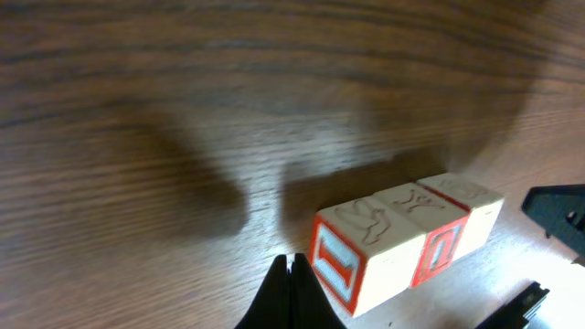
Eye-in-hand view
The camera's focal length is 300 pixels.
Prompt: What's the z-distance of the spot at pixel (287, 141) from the camera in cm?
Response: approximately 9.8 cm

Prompt: Checking: how far is the spot at pixel (68, 299) from my camera right now in cm?
Response: approximately 8.0 cm

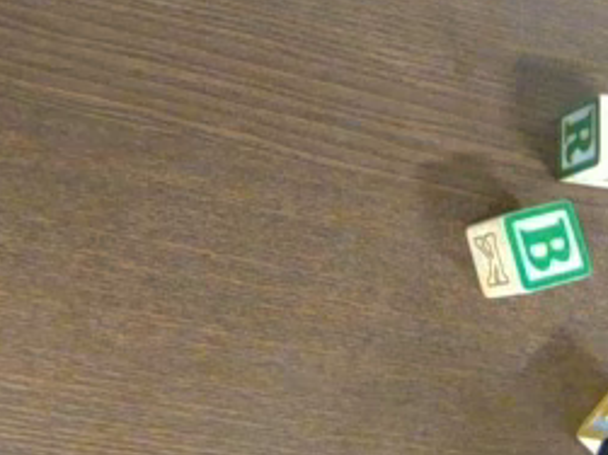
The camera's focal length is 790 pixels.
Prompt: What's the z-distance of the spot at pixel (347, 240) from the camera in cm?
Response: approximately 32.2 cm

Prompt: Checking: how far is the spot at pixel (192, 231) from my camera right now in cm?
Response: approximately 30.7 cm

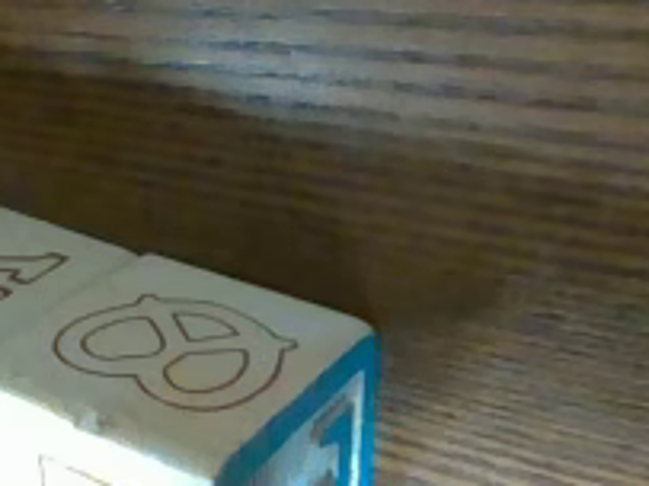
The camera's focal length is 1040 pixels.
Prompt: What's the z-distance of the spot at pixel (308, 68) from the camera in cm?
Response: approximately 10.2 cm

Prompt: Checking: how far is the spot at pixel (414, 433) from my camera right now in cm?
Response: approximately 11.3 cm

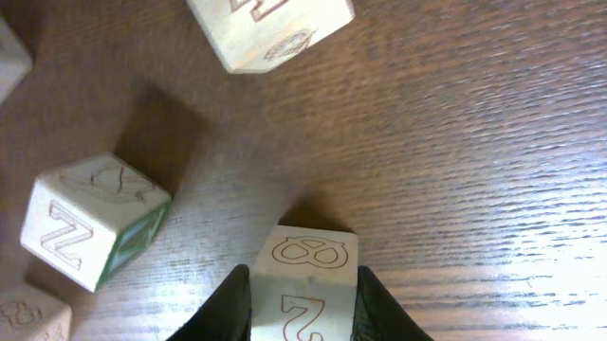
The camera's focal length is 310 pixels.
Prompt: What's the z-distance of the spot at pixel (506, 214) from the camera in cm?
Response: approximately 9.7 cm

Prompt: Checking: how far is the spot at pixel (327, 275) from my camera right now in cm?
Response: approximately 8.3 cm

